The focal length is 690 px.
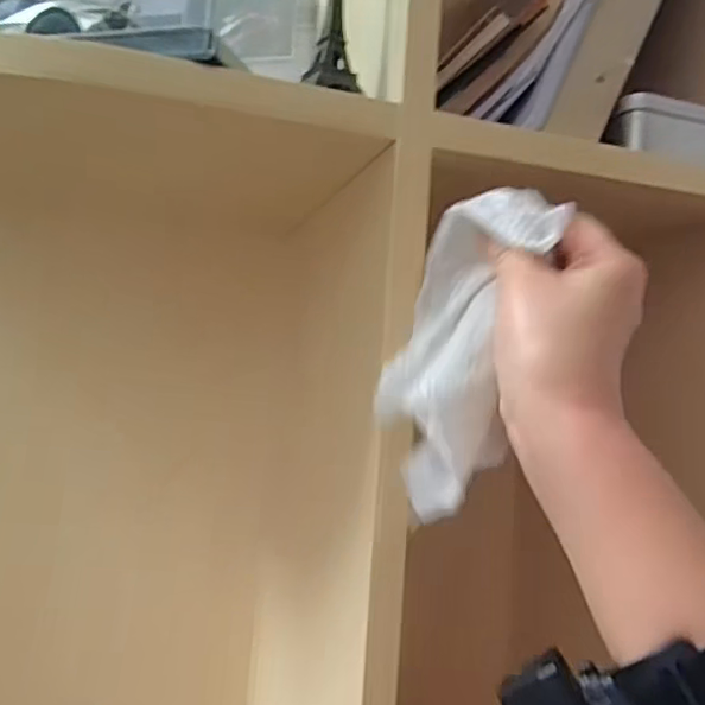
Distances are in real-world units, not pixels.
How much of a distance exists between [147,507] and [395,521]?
38.6 cm

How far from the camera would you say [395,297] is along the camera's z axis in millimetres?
341

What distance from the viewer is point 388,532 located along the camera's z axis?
33.8 centimetres

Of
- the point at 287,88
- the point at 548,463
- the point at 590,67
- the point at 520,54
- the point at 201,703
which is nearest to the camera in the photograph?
the point at 548,463

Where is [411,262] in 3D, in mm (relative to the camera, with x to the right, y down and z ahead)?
(29, -45, 343)

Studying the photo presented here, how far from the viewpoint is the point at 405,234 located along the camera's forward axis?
34.3 centimetres

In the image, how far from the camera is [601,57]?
42.8cm

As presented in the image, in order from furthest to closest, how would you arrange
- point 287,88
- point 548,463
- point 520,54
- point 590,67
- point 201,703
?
point 201,703
point 520,54
point 590,67
point 287,88
point 548,463

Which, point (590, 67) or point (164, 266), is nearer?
point (590, 67)

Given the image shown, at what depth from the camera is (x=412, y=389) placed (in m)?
0.309

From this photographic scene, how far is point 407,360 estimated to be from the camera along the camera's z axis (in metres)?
0.322

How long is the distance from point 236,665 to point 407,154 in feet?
1.670

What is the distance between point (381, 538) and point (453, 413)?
80mm

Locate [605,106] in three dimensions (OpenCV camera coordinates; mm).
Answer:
(156, -151, 424)

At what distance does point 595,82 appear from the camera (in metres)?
0.425

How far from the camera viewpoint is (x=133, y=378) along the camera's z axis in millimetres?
649

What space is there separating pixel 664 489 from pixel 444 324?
12.1 cm

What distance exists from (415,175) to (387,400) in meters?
0.116

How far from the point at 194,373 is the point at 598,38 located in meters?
0.446

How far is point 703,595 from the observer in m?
0.241

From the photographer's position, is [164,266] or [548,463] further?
[164,266]

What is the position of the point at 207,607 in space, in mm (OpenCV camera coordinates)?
(-138, 242, 655)

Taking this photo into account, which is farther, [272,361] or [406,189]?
[272,361]
